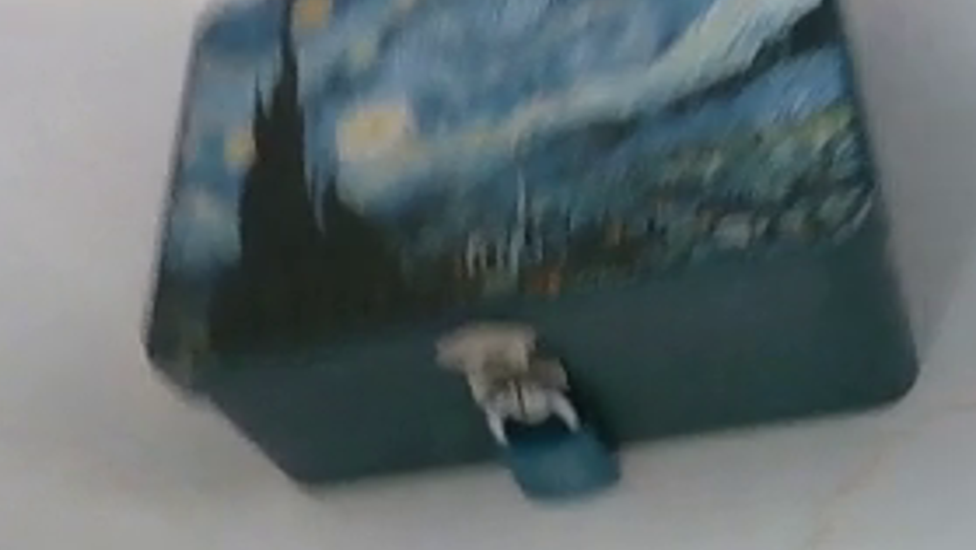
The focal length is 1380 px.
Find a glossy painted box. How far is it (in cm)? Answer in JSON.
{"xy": [536, 166], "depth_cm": 31.5}
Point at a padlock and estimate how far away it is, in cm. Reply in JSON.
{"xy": [550, 460], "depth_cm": 33.3}
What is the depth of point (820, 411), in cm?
32.5
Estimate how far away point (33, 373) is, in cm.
46.6
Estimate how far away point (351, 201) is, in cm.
33.6
